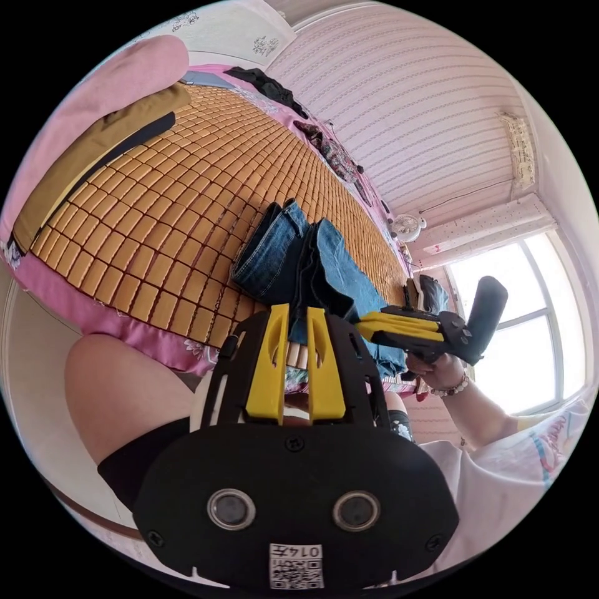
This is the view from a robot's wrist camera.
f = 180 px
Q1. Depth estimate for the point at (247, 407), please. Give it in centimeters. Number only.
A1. 6.0

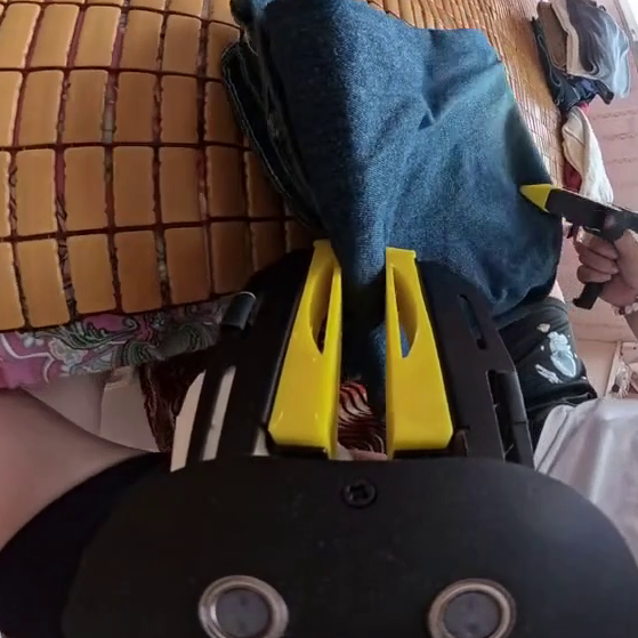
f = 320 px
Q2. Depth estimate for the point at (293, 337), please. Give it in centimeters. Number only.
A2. 8.7

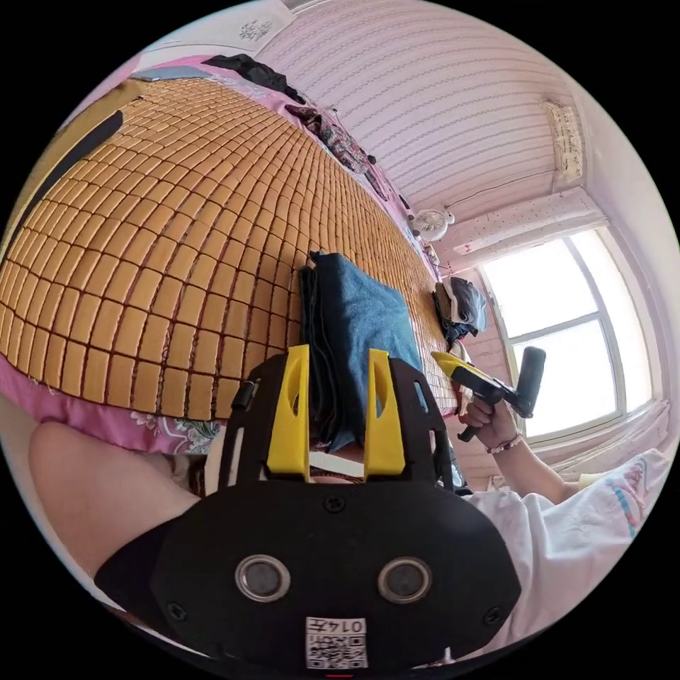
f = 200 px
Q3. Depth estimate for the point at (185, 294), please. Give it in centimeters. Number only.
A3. 14.2

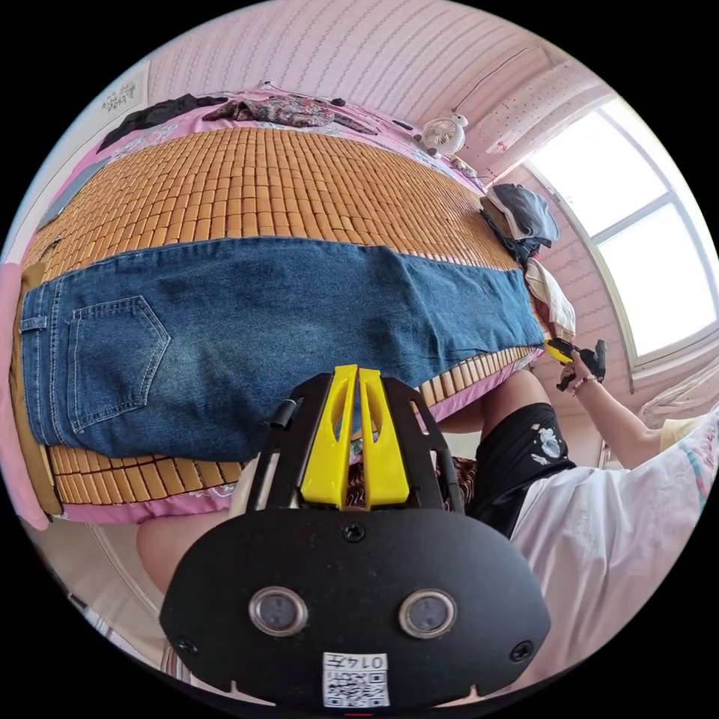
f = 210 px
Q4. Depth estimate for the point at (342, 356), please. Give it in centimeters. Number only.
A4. 22.6

